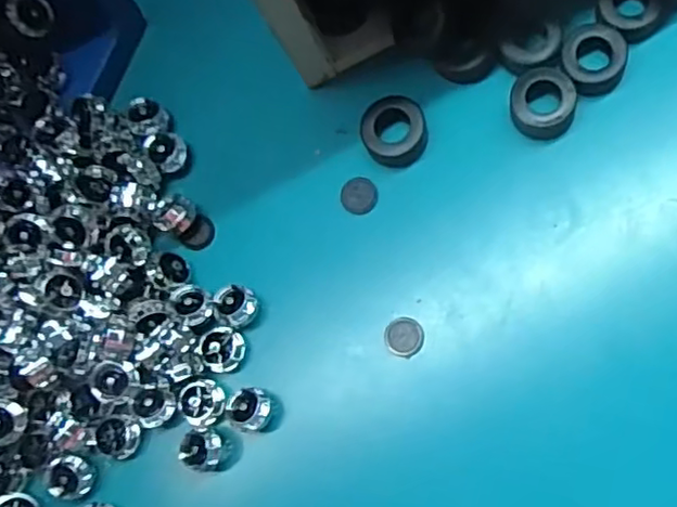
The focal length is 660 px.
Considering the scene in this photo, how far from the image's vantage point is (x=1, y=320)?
424 millimetres

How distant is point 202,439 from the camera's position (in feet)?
1.243

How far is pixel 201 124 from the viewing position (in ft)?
1.465

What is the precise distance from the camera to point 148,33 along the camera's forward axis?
0.465m

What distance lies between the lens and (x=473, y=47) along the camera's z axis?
391 millimetres

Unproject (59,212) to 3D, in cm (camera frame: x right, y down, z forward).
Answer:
(-15.2, -2.0, 41.1)

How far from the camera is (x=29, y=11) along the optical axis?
0.463 m

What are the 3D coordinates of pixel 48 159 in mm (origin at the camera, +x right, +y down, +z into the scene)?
(-162, -51, 427)

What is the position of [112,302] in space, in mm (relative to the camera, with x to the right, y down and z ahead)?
(-123, 30, 400)

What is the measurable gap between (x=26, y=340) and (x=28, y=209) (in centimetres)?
7.8

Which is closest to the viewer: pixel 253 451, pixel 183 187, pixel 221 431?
pixel 221 431

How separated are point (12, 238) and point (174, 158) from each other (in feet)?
0.340

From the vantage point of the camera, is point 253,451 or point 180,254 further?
point 253,451

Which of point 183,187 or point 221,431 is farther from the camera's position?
point 183,187

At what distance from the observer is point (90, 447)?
16.02 inches

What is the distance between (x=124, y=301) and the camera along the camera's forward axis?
40.2 centimetres

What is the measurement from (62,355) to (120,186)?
4.08 inches

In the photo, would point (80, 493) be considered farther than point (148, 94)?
No

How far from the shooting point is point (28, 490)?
424 millimetres

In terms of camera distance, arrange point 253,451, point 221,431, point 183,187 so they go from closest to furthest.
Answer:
point 221,431 < point 183,187 < point 253,451

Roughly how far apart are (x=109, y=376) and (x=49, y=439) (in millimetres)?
61

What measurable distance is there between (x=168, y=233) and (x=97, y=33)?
129 millimetres

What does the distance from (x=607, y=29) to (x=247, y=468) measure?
0.407 meters
